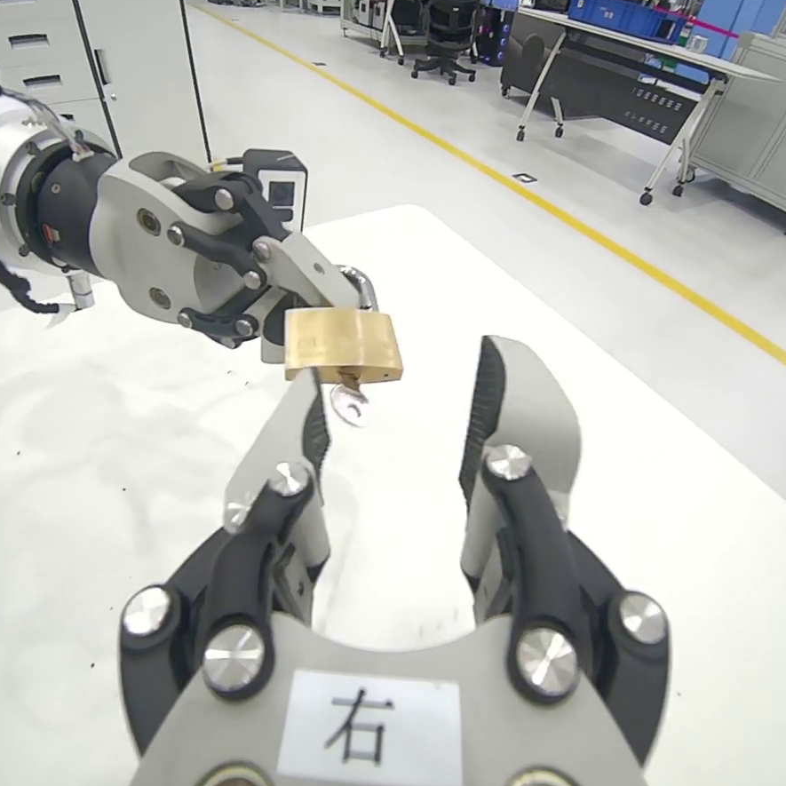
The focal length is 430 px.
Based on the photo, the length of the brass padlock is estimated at 48 mm.
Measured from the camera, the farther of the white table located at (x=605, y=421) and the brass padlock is the white table.
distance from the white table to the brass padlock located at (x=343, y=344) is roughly 312 mm
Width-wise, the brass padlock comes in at 33 mm.
